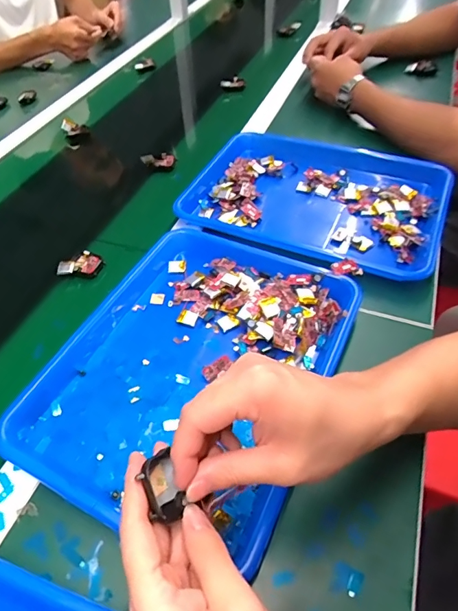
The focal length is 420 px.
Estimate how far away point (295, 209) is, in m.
0.581
